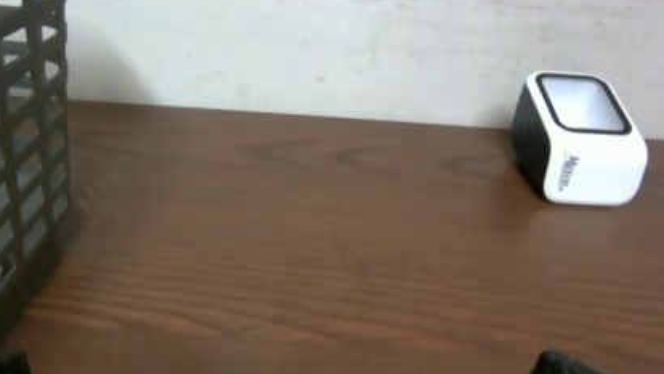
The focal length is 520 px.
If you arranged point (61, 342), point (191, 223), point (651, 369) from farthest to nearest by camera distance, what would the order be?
point (191, 223)
point (651, 369)
point (61, 342)

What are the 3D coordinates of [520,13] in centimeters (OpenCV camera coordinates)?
(19.7, -18.3, 57.4)

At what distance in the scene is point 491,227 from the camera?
1.495 ft

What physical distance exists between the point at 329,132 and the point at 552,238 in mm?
254

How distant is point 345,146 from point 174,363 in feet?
1.053

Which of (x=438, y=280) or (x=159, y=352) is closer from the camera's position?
(x=159, y=352)

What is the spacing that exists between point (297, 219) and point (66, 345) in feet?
0.664

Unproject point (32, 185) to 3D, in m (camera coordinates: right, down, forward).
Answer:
(-0.177, -0.001, 0.290)

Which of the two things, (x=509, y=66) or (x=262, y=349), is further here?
(x=509, y=66)

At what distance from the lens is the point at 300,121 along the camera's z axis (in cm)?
60.9

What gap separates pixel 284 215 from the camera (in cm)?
43.8

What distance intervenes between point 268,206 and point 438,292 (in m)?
0.159

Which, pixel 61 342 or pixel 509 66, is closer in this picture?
pixel 61 342

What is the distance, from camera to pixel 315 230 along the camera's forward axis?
0.424 metres

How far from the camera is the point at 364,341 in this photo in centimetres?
33.0

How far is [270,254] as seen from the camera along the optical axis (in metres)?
0.391

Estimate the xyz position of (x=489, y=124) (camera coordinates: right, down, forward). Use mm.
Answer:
(184, -74, 639)

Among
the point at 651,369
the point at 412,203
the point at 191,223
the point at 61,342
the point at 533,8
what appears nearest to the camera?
the point at 61,342

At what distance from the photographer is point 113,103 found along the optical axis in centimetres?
60.7

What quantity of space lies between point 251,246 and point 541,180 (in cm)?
27.7

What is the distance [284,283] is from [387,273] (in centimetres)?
7.7

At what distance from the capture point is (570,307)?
0.377 meters

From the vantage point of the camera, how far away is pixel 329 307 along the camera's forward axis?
0.351 m
